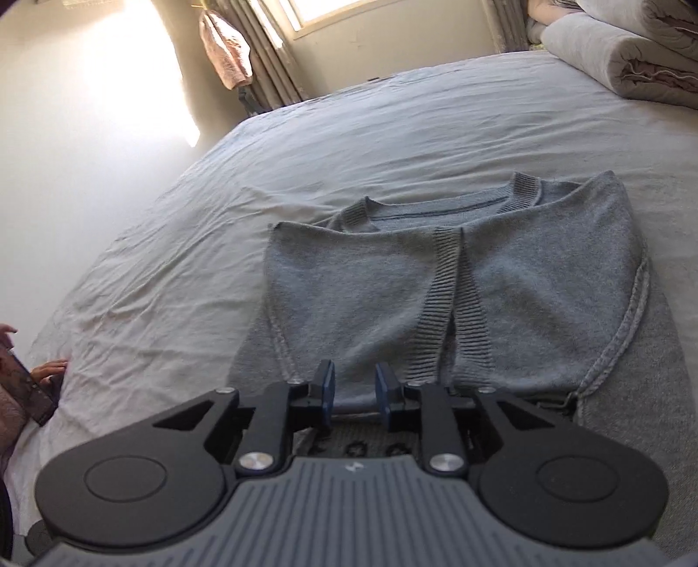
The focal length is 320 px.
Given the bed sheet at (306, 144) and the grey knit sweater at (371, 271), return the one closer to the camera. The grey knit sweater
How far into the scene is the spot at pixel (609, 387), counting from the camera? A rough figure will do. 12 centimetres
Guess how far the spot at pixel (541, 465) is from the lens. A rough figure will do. 5 centimetres
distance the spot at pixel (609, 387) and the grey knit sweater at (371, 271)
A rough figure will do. 19 centimetres
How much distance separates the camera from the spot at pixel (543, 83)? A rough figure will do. 50 centimetres
